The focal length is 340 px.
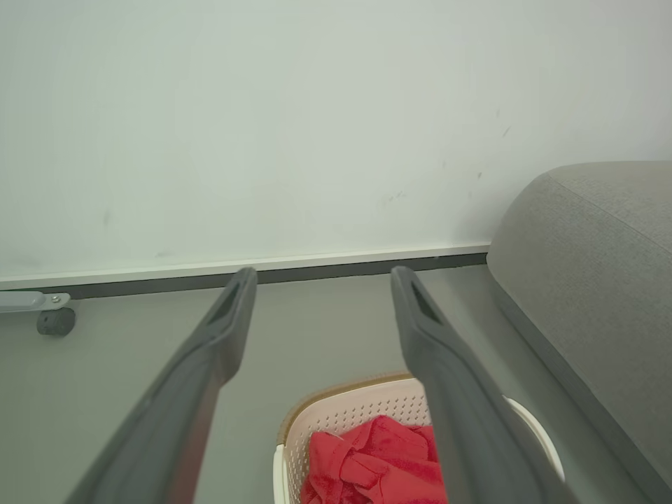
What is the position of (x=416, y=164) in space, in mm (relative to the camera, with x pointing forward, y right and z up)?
(691, 162, 175)

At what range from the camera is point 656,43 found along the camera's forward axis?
2.140ft

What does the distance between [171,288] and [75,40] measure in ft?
1.509

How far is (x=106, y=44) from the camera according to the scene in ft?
1.559

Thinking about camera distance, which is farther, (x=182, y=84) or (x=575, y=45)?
(x=575, y=45)

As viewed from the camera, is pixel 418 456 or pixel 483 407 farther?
pixel 418 456

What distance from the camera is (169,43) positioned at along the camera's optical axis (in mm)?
493

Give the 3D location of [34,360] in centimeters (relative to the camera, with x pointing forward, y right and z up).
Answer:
(55.8, -54.1, -19.5)

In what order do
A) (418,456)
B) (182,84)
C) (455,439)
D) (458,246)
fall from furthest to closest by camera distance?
(458,246)
(182,84)
(418,456)
(455,439)

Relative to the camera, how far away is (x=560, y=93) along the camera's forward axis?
26.42 inches

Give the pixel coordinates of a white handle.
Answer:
[537, 428]

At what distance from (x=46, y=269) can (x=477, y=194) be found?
0.917 m

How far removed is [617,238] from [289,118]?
529mm

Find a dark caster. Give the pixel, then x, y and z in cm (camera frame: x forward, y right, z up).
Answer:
[57,323], at (57.9, -51.0, -13.0)

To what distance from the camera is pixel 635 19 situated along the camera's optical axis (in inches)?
24.34

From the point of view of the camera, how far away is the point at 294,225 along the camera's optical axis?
2.322ft

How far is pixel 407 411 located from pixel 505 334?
339 millimetres

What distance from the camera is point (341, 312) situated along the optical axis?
726 millimetres

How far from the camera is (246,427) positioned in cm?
51.3
